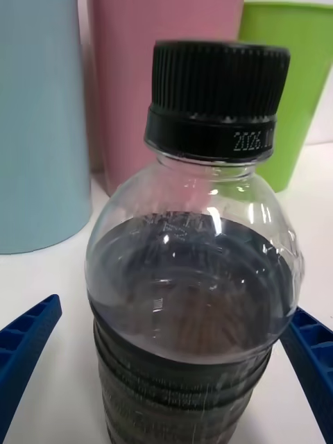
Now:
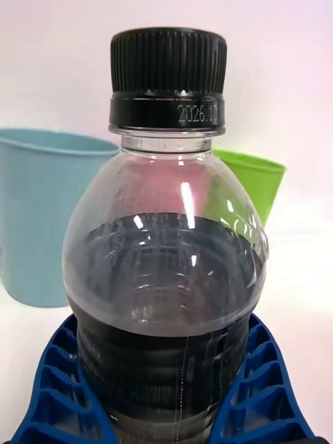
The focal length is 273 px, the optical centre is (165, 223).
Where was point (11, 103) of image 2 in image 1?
out of view
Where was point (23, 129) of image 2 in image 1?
out of view
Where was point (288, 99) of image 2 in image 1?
out of view
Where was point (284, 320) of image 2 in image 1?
out of view
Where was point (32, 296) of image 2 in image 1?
out of view
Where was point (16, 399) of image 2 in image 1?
out of view
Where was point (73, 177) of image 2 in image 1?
out of view
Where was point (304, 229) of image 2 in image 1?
out of view
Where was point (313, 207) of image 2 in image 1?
out of view
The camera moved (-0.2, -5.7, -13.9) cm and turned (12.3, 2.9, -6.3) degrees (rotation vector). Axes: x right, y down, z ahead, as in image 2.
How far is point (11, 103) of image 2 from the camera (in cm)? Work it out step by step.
Match in image 1: out of view, so can't triangulate
Estimated depth ≈ 41.2 cm
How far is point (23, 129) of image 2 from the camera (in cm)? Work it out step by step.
Match in image 1: out of view, so can't triangulate
Estimated depth ≈ 40.4 cm
